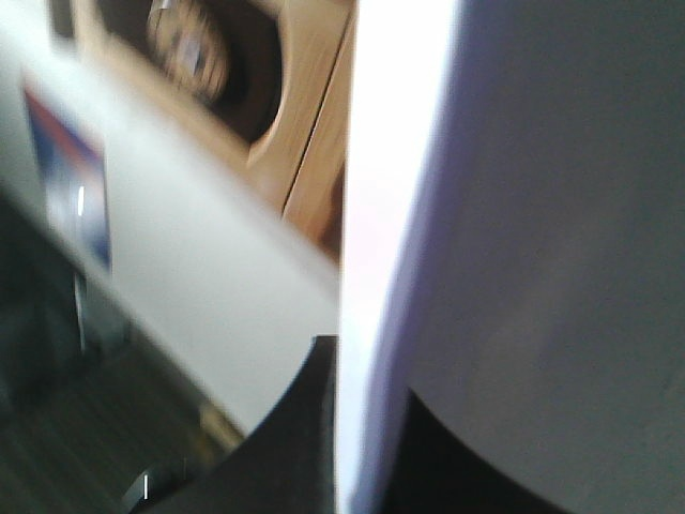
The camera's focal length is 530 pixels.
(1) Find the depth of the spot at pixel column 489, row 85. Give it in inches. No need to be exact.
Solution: 9 inches.
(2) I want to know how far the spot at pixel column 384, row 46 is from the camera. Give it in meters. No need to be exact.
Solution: Around 0.07 meters.
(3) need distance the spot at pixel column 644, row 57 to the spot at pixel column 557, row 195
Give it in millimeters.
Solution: Looks like 69 millimeters.
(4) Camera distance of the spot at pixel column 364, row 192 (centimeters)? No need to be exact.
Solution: It's 8 centimeters away.
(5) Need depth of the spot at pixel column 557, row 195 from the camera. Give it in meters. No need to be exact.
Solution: It's 0.25 meters away.
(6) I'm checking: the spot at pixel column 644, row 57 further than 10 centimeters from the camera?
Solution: yes
